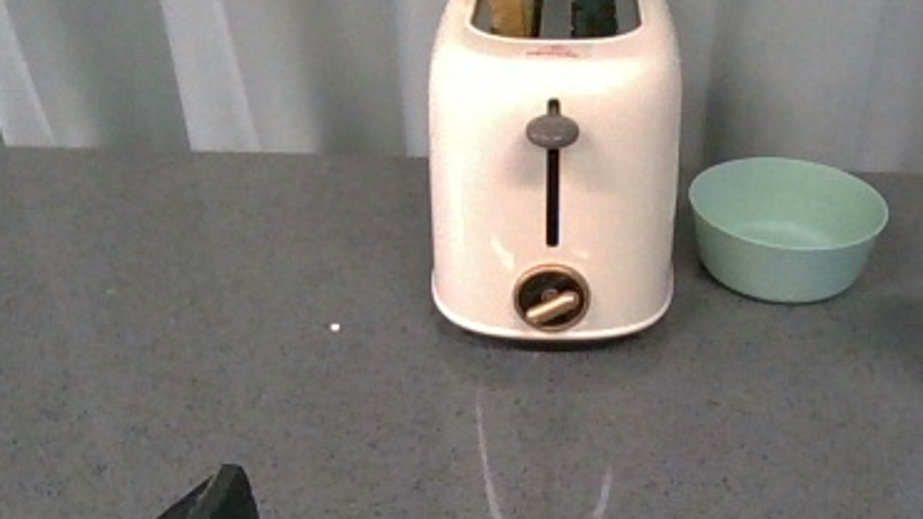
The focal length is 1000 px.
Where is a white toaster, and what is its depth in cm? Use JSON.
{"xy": [552, 128], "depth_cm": 44.8}
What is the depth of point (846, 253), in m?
0.571
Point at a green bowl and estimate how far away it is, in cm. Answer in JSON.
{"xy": [792, 228], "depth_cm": 65.0}
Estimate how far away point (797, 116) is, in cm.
73.2
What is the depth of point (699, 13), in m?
0.706
